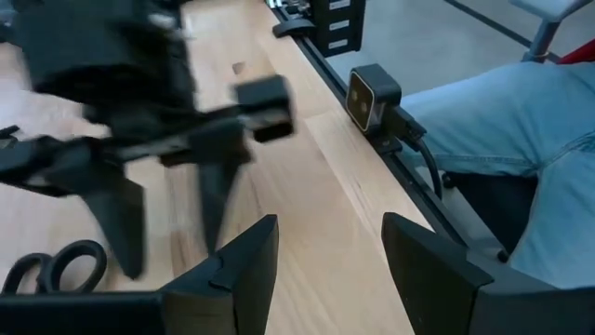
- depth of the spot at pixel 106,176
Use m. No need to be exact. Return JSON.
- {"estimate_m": 0.18}
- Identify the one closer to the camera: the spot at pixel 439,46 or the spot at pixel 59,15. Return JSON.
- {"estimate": "spot at pixel 59,15"}
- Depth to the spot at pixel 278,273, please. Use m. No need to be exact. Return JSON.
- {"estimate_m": 0.21}
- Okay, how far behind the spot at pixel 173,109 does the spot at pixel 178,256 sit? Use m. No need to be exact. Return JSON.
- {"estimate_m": 0.04}
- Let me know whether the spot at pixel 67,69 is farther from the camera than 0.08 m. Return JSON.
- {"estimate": true}
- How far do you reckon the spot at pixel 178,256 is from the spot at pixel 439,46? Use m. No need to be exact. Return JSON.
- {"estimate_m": 2.24}
